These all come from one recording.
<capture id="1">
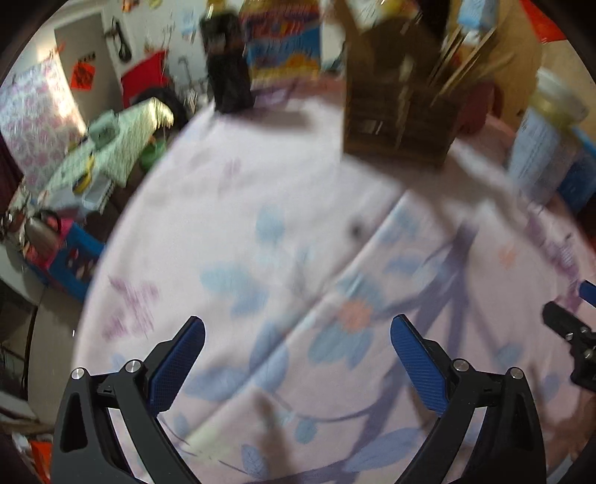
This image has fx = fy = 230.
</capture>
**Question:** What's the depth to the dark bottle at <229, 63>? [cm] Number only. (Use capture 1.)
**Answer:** 27.9

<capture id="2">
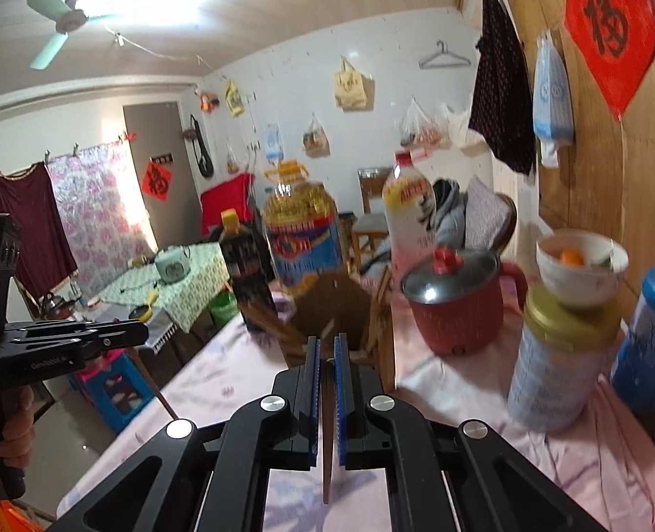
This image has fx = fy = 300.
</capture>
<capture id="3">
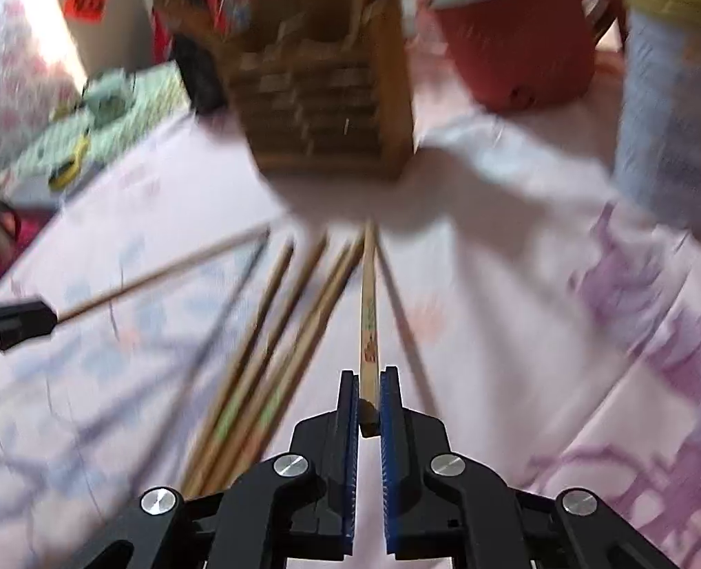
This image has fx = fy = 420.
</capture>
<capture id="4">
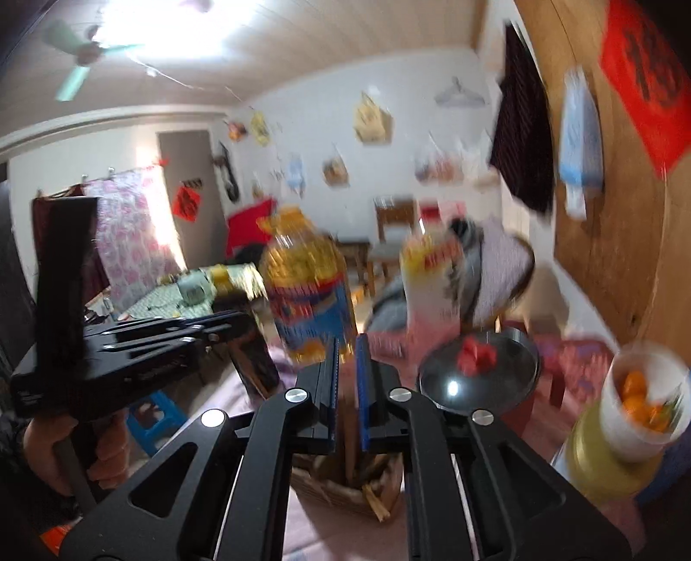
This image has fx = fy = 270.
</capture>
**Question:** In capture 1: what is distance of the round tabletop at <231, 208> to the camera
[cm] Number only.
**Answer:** 22.8

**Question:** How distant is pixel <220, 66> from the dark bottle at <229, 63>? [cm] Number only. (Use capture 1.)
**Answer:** 1.6

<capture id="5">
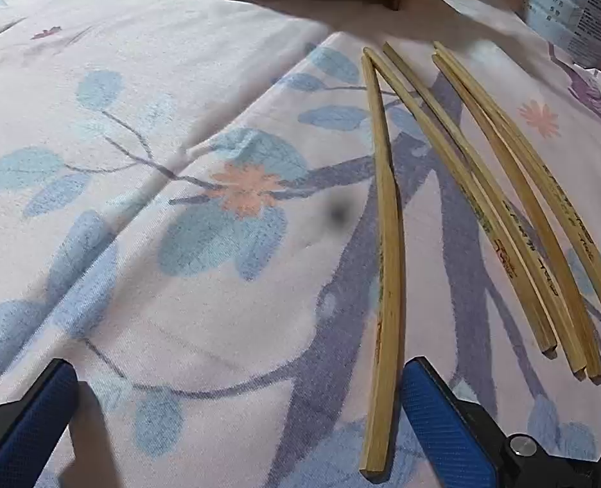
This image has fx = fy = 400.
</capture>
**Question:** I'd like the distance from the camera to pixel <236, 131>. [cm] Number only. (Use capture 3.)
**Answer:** 48.6

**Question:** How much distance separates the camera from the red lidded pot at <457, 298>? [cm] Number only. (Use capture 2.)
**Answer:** 38.6

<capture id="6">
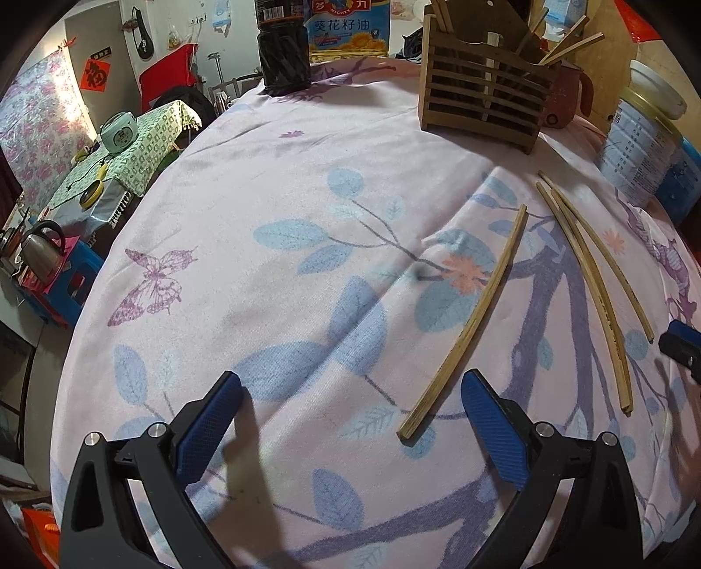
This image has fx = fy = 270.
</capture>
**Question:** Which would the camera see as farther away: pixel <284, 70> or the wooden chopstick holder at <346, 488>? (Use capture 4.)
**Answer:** pixel <284, 70>

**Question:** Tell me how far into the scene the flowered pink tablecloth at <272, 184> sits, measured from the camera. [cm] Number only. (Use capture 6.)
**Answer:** 18.8

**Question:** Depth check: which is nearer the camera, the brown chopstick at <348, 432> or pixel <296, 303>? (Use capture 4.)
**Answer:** brown chopstick at <348, 432>

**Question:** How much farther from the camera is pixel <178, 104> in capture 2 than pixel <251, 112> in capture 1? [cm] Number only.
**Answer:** 234.6

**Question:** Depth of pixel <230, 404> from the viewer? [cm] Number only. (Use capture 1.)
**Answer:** 13.1

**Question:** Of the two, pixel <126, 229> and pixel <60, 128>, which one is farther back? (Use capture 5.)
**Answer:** pixel <60, 128>

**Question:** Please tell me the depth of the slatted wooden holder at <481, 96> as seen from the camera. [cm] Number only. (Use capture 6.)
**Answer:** 19.6

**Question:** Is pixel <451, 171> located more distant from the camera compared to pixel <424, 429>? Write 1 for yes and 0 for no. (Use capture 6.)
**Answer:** 1

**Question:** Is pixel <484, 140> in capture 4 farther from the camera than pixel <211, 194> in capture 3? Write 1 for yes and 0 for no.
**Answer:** 1

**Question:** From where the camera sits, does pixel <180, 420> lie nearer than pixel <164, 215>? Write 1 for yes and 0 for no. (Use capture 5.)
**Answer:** 1

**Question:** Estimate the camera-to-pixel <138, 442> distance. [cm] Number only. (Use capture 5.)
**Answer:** 9.6

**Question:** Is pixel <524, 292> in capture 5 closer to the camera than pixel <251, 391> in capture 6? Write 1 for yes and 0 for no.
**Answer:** 0

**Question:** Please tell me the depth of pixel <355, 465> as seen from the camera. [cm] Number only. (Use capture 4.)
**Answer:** 22.8

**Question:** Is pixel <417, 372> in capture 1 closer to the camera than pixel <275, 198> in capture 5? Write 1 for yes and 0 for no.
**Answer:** 1

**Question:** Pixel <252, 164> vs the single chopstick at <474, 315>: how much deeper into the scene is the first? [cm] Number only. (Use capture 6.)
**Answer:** 7.7

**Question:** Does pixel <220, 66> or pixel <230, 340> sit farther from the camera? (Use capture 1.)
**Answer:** pixel <220, 66>

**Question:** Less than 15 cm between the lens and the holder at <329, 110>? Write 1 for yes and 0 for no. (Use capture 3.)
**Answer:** 0

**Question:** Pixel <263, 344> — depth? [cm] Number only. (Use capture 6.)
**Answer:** 12.3

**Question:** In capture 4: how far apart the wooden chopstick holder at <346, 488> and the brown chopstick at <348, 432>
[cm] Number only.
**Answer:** 6.3

